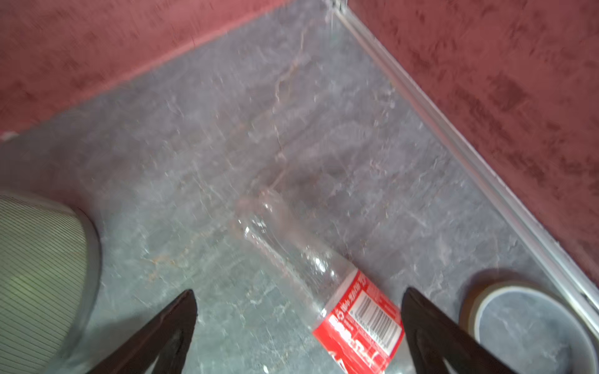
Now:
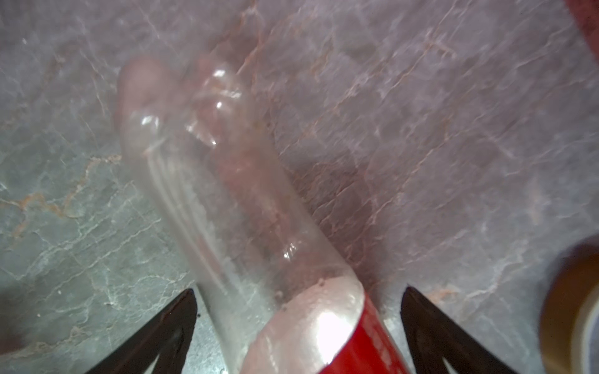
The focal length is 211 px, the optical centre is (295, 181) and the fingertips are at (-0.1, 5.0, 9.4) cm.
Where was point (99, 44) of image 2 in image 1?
[203, 174]
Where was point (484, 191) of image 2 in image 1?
[412, 245]
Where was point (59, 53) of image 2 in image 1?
[183, 179]
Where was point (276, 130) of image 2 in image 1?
[294, 214]
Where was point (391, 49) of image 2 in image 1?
[352, 170]
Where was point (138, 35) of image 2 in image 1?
[223, 169]
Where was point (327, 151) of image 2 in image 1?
[321, 225]
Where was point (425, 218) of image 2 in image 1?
[380, 262]
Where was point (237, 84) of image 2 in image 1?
[273, 191]
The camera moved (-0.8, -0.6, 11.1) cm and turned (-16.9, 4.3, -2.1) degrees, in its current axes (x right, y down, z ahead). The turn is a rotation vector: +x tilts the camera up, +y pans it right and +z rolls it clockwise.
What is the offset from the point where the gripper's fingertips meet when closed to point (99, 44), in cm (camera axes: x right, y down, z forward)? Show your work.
Match in image 1: (203, 174)
Lens distortion: small
With the camera's turn undone = (203, 174) rotated by (16.9, -4.3, 2.1) degrees = (179, 103)
Shift in x = 179 − 99 = 80 px
Pixels from centre = 179 − 295 = -116 px
Depth = (focal length × move right − pixels from centre × move ahead) / shift = (211 × (-0.8) − (-116) × 11.1) / 80 = (-168.8 − (-1287.6)) / 80 = 1118.8 / 80 = 14.0 cm
Right of the camera ≈ -13.1 cm
Down from the camera ≈ -8.6 cm
From the fingertips = (right, down, depth) − fingertips = (-13.1, -8.6, 14.0) − (-0.1, 5.0, 9.4) = (-13.0, -13.6, 4.6) cm
Between the fingers? no
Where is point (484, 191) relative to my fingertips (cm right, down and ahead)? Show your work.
Match in image 1: (412, 245)
Lens distortion: small
With the camera's turn undone = (412, 245) rotated by (16.9, -4.3, 2.1) degrees = (386, 183)
Shift in x = 386 − 484 = -98 px
Pixels from centre = 386 − 295 = 91 px
Depth = (focal length × move right − pixels from centre × move ahead) / shift = (211 × (-0.8) − 91 × 11.1) / (-98) = (-168.8 − 1010.1) / (-98) = -1178.9 / (-98) = 12.0 cm
Right of the camera = (x − centre x) × depth / focal length = (484 − 295) × 12.0 / 211 = 10.7 cm
Down from the camera = (y − centre y) × depth / focal length = (191 − 181) × 12.0 / 211 = 0.6 cm
From the fingertips = (right, down, depth) − fingertips = (10.7, 0.6, 12.0) − (-0.1, 5.0, 9.4) = (10.8, -4.4, 2.6) cm
Between the fingers? no
